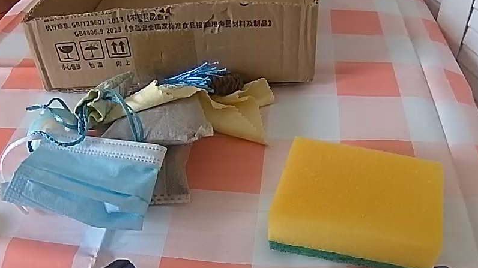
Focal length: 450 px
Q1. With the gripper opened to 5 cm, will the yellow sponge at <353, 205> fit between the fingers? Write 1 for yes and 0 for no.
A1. 0

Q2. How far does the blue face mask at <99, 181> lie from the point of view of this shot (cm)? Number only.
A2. 25

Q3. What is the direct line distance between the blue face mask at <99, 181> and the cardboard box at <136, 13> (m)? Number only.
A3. 0.15

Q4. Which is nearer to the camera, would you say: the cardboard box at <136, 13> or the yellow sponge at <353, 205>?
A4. yellow sponge

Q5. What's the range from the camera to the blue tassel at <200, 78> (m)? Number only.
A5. 0.33

